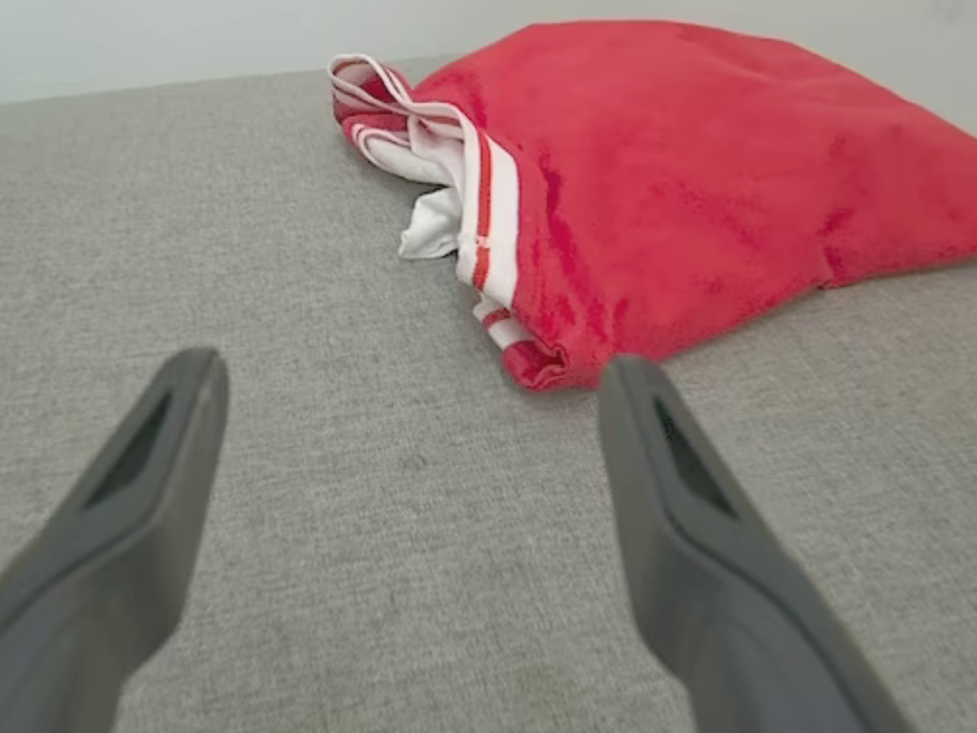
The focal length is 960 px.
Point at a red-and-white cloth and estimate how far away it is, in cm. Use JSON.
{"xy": [681, 179], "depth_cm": 27.8}
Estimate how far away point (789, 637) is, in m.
0.073
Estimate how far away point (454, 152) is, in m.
0.298
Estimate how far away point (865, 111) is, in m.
0.318
